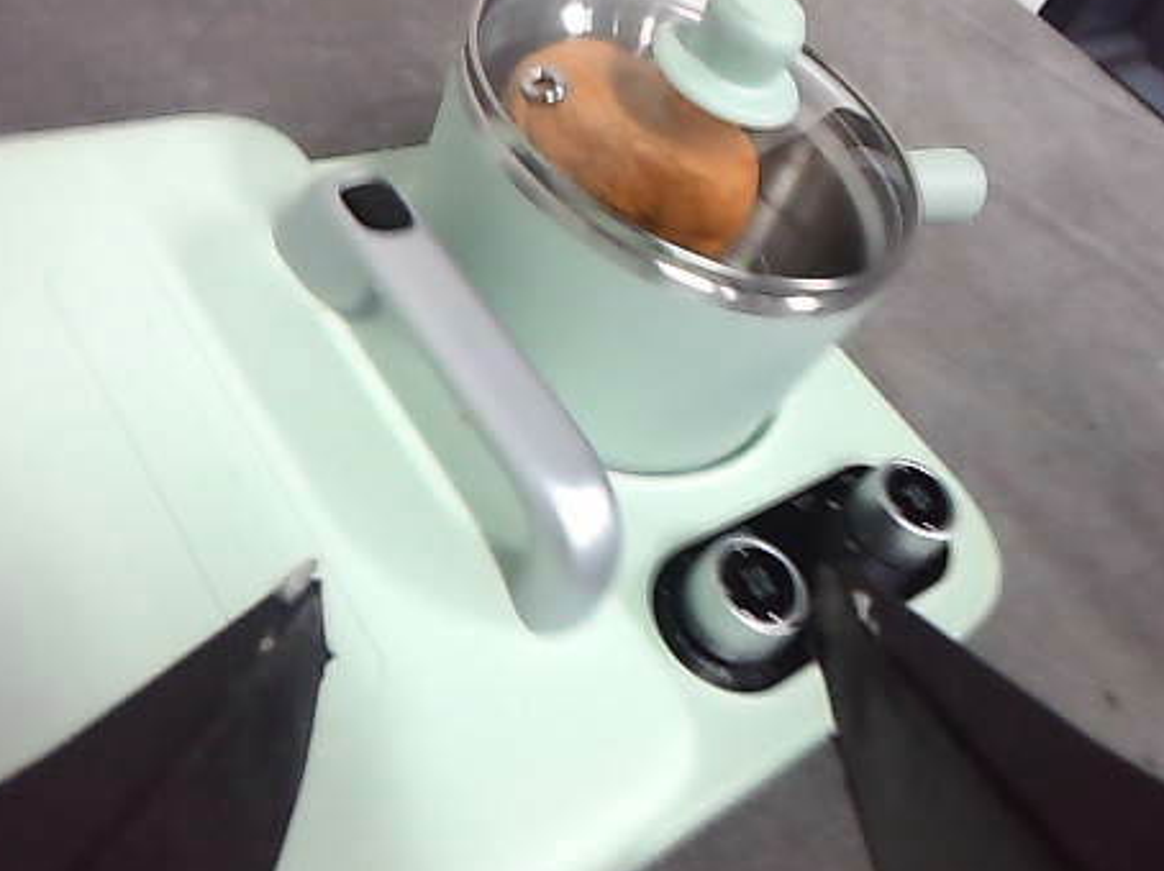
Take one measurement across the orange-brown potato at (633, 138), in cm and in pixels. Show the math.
Real span ≈ 9.0 cm
Opposite edges: (525, 58), (750, 224)
Apparent span = √((750 − 525)² + (224 − 58)²) = 280 px
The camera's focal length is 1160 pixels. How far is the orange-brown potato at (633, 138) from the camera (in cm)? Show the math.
Depth = focal length × real span ÷ apparent span = 1160 × 9.0 ÷ 280 = 37.3 cm
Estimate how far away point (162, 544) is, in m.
0.277
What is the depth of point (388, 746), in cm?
26.3
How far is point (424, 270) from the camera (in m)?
0.304
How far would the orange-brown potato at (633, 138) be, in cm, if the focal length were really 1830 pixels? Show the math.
Depth = focal length × real span ÷ apparent span = 1830 × 9.0 ÷ 280 = 58.8 cm
